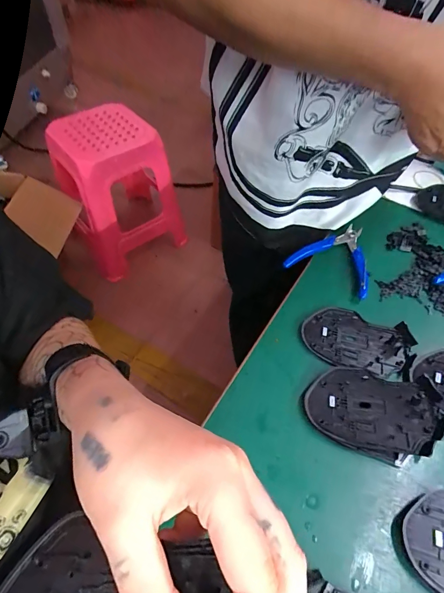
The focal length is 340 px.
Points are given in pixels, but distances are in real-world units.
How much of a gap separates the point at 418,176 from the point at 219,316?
982mm

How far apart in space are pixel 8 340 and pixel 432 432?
365 millimetres

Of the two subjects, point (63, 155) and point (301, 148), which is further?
point (63, 155)

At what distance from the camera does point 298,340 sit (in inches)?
15.12

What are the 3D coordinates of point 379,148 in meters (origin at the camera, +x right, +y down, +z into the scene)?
(0.197, -0.184, 0.426)

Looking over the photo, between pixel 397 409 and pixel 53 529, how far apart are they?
286 mm

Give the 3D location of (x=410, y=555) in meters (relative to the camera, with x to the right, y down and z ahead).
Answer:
(0.145, 0.199, 0.264)

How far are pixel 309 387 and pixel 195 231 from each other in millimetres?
1174

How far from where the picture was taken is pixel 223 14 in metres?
0.250

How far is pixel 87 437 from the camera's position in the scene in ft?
0.532

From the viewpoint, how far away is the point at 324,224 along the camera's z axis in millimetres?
494

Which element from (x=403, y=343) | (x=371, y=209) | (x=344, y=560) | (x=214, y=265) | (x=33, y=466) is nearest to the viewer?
(x=344, y=560)

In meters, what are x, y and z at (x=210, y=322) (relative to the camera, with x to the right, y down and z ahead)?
(-0.049, 0.111, 1.456)

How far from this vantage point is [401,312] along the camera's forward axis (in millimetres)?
399

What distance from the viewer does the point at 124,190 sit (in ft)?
4.927

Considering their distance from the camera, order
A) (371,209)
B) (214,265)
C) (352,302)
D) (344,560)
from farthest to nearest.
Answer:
(214,265)
(371,209)
(352,302)
(344,560)

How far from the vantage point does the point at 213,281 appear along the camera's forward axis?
56.61 inches

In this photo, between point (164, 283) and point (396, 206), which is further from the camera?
point (164, 283)

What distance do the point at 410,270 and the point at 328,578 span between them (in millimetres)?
346

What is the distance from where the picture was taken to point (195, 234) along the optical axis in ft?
4.736

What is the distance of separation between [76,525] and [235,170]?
0.404 meters

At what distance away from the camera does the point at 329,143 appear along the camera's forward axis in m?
0.368

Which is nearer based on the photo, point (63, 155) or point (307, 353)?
point (307, 353)
